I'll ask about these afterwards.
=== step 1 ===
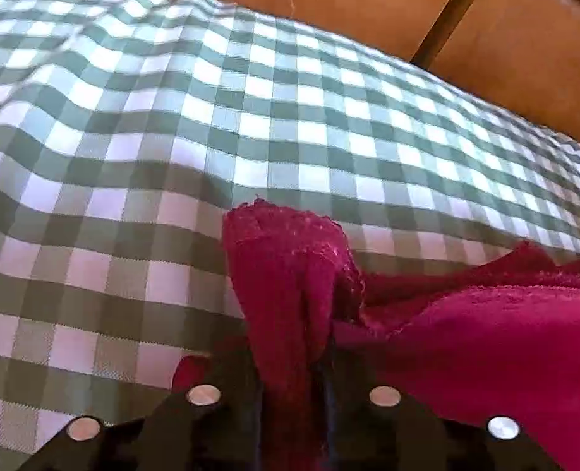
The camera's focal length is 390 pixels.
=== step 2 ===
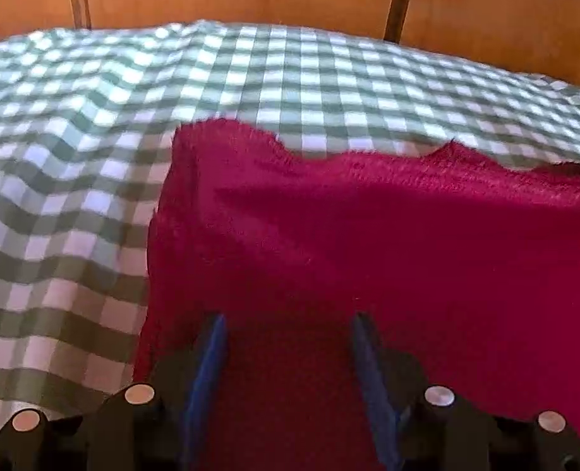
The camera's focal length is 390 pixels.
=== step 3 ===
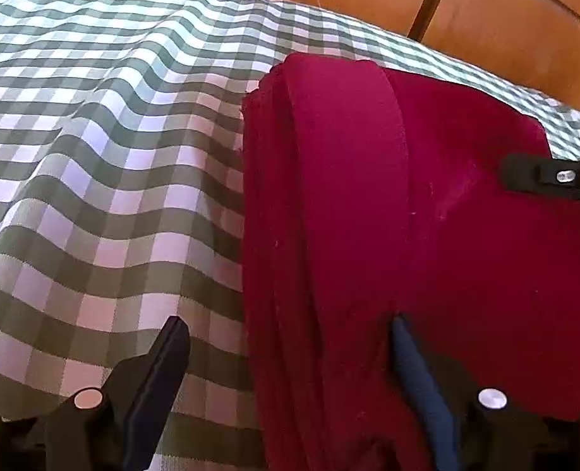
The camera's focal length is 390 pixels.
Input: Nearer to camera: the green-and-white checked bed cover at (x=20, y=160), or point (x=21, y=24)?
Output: The green-and-white checked bed cover at (x=20, y=160).
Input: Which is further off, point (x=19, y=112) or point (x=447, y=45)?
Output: Point (x=447, y=45).
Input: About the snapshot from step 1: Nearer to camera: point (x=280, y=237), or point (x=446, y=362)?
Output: Point (x=280, y=237).
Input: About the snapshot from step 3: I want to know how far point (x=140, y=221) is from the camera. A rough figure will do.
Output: ~17 centimetres.
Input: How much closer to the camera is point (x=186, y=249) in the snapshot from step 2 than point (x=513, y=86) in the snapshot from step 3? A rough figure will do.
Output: 29 centimetres.
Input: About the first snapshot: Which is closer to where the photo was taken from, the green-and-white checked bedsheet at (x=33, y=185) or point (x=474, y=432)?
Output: Point (x=474, y=432).
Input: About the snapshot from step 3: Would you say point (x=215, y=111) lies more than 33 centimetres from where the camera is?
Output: No.
